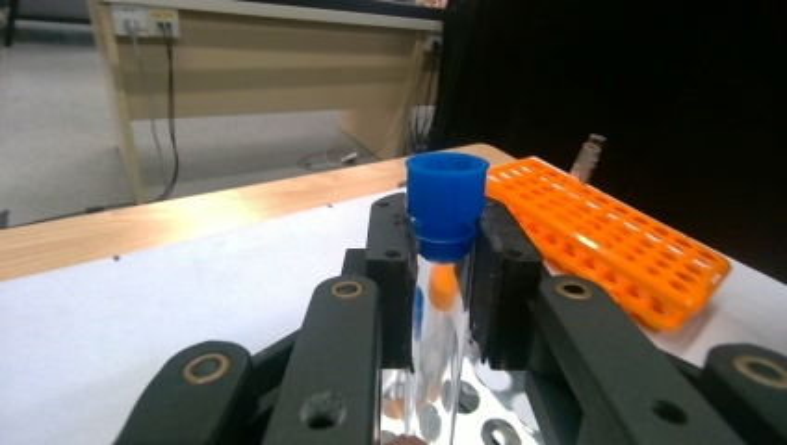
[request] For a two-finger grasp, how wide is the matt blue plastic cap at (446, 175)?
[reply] Probably around 1.8cm.
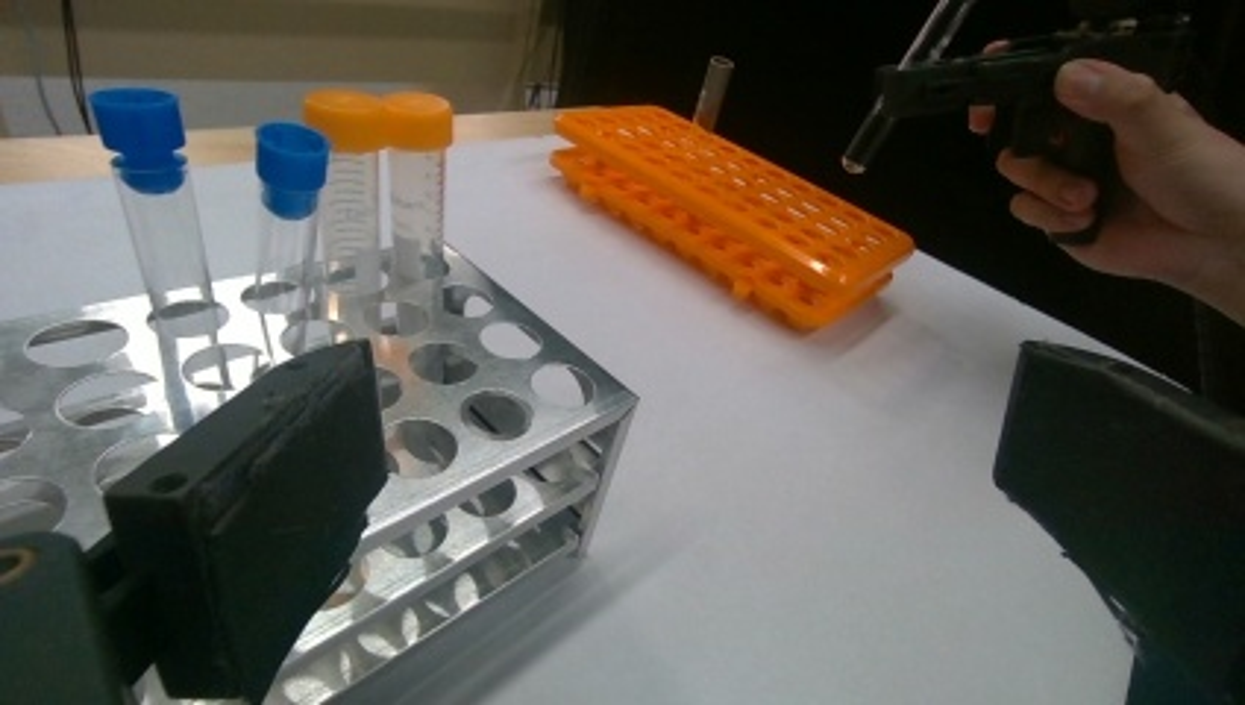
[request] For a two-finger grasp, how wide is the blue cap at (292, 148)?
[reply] Probably around 1.5cm.
